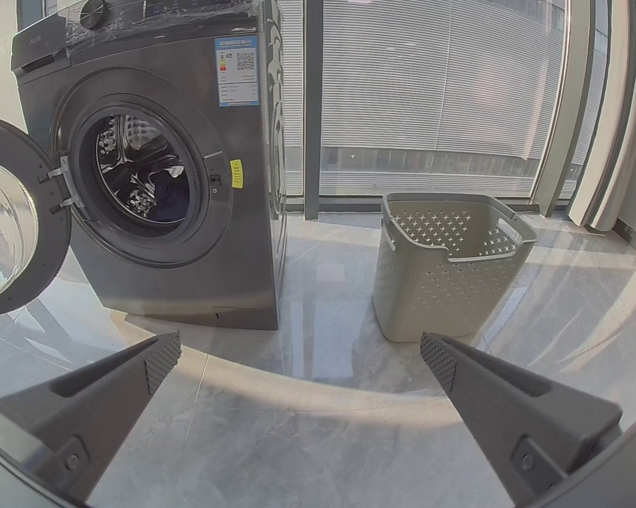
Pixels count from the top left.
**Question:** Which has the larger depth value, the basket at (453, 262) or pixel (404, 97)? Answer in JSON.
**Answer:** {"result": "pixel (404, 97)"}

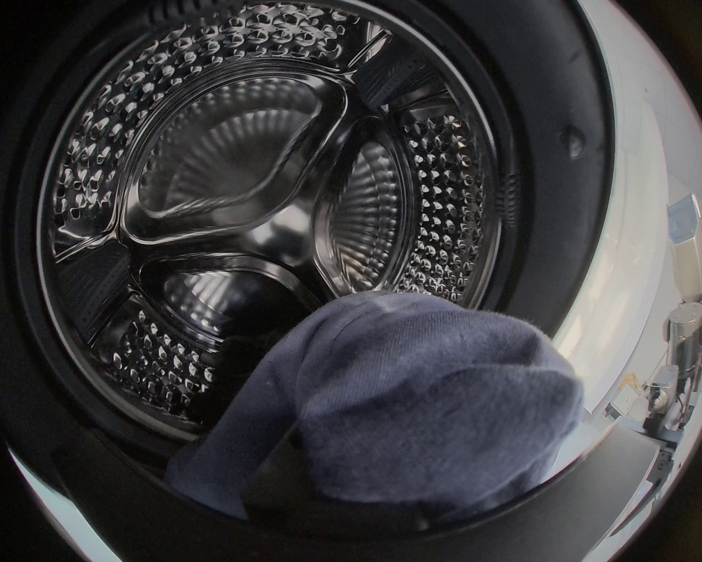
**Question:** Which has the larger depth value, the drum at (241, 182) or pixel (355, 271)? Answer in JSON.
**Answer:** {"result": "pixel (355, 271)"}

